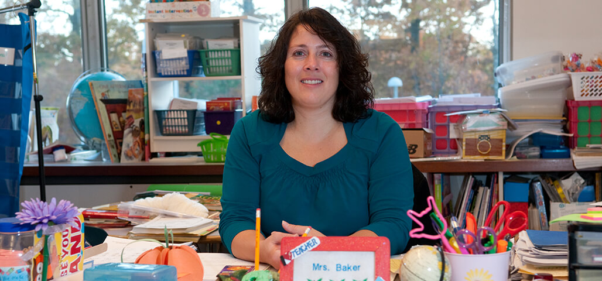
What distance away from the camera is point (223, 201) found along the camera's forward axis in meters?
1.46

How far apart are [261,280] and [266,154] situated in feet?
2.00

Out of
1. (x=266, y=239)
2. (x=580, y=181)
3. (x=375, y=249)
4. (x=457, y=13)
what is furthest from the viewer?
(x=457, y=13)

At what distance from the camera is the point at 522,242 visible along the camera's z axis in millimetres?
1287

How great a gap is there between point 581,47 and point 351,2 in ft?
4.33

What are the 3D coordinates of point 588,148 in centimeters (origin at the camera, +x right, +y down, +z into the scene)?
(141, 4, 270)

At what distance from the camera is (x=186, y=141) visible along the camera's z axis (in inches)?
122

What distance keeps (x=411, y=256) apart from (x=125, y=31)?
3.08 meters

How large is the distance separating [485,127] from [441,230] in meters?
1.88

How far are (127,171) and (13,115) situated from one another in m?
0.74

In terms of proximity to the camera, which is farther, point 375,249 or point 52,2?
point 52,2

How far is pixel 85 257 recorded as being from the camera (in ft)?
4.03

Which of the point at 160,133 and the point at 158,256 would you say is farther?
the point at 160,133

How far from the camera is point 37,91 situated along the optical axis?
222cm

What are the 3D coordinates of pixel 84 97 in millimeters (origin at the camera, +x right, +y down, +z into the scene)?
(-1280, -254, 3240)

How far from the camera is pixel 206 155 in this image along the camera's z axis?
115 inches

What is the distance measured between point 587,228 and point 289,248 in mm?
467

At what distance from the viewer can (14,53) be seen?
7.53ft

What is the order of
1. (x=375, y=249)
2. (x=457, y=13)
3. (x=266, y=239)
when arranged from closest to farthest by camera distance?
(x=375, y=249), (x=266, y=239), (x=457, y=13)

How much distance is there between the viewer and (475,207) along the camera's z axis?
110 inches

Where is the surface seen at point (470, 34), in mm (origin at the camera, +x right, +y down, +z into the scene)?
(1007, -631, 3264)

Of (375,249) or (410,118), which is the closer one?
(375,249)

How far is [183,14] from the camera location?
9.82 feet
